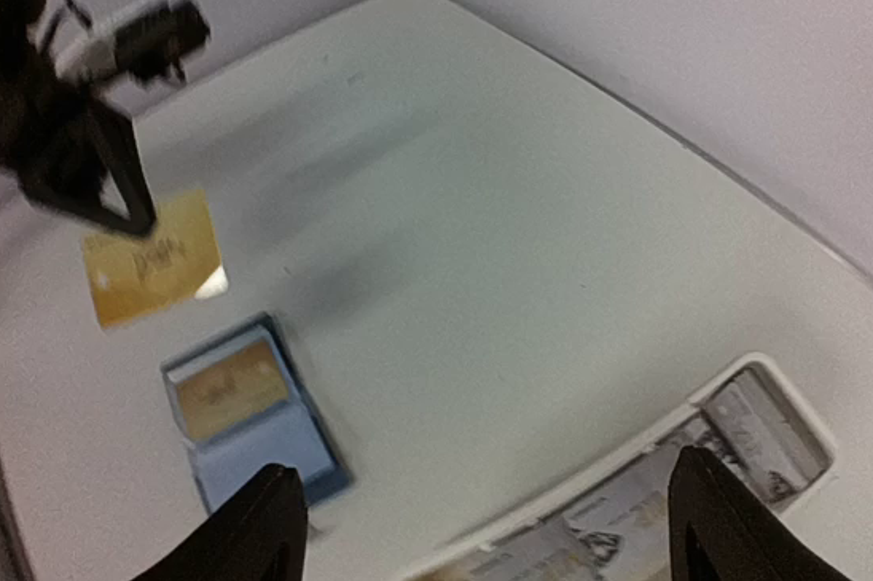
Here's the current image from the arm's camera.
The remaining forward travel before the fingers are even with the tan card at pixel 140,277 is 15.6 centimeters.
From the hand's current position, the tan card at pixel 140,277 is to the left.
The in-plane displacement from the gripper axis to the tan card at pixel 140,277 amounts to 17.9 centimeters left and 5.5 centimeters down.
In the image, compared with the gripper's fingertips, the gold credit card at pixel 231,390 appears higher.
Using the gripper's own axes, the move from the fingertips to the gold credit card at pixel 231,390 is 16.8 centimeters left, 17.3 centimeters down and 19.5 centimeters forward.
